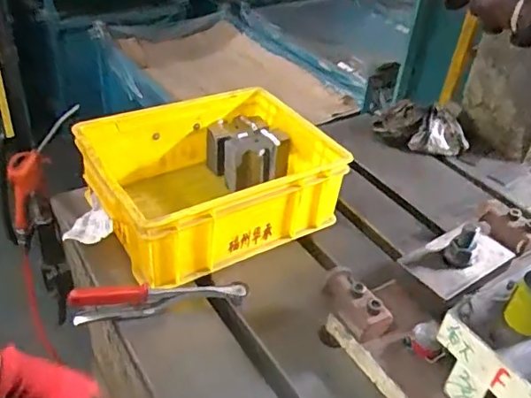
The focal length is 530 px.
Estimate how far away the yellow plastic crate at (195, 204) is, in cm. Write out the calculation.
Opposite edges: (86, 197), (341, 145)
Physical size parallel to the image plane ≈ 39.5 cm
Size in pixels = √((341 - 86)² + (197 - 145)²) = 260 px
Distance = focal length × physical size / size in pixels = 530 × 39.5 / 260 = 80.5 cm
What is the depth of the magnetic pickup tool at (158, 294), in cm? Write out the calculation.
Opposite edges: (67, 296), (248, 293)
Physical size parallel to the image plane ≈ 22.3 cm
Size in pixels = √((248 - 67)² + (296 - 293)²) = 181 px
Distance = focal length × physical size / size in pixels = 530 × 22.3 / 181 = 65.3 cm
